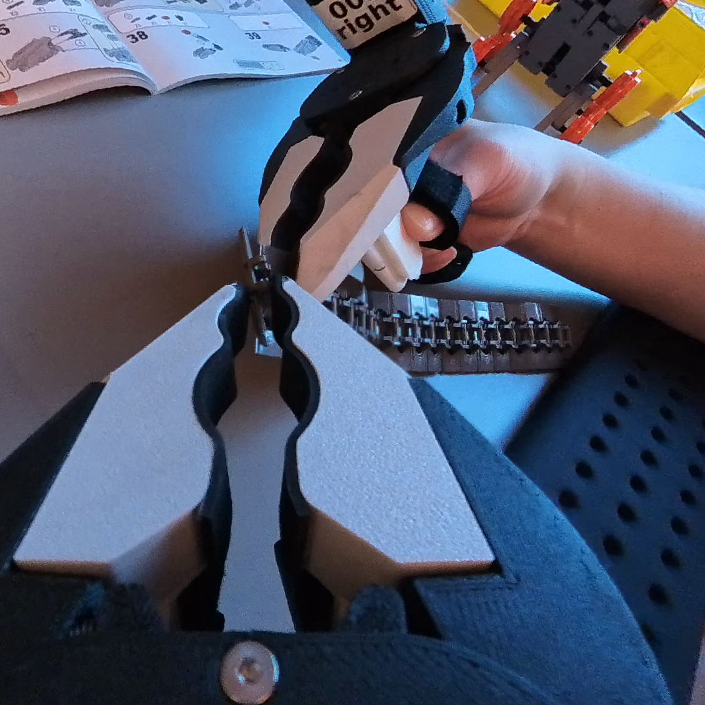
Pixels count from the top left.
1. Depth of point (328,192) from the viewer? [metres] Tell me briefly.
0.178 m or so.
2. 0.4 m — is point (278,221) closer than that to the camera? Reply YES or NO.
YES
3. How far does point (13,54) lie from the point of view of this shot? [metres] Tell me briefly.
0.205 m or so.
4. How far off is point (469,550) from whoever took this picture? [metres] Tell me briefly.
Depth: 0.071 m.
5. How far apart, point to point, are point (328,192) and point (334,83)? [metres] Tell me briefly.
About 0.092 m apart.
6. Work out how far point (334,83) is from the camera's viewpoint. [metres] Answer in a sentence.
The depth is 0.235 m.
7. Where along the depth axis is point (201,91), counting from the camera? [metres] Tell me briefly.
Somewhere near 0.284 m.
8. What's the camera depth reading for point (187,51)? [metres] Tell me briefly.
Close to 0.283 m.
